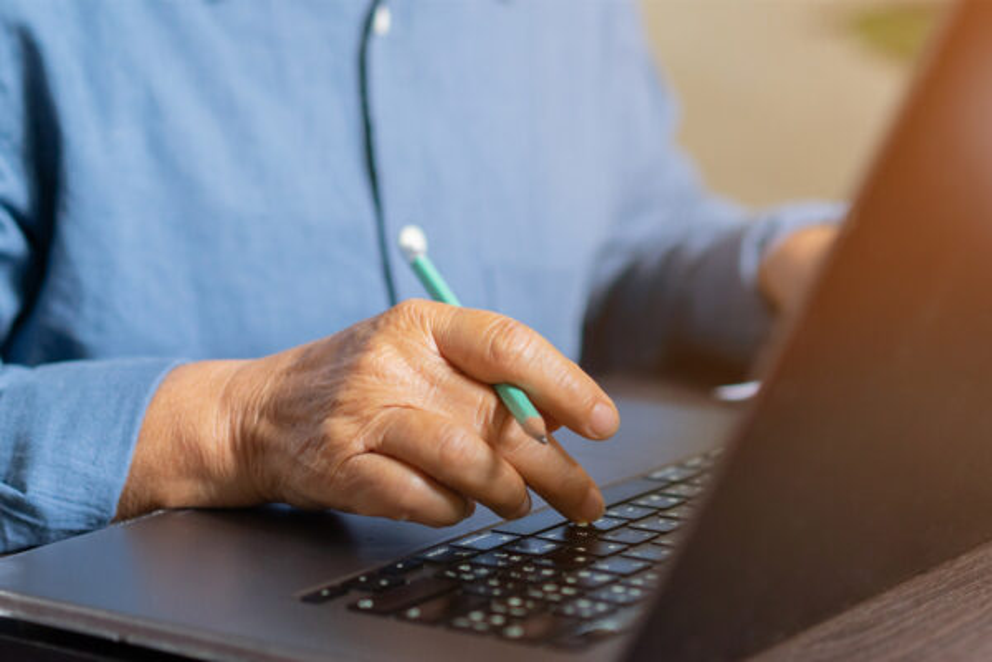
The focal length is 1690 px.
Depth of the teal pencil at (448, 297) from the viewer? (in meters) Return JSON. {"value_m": 0.622}
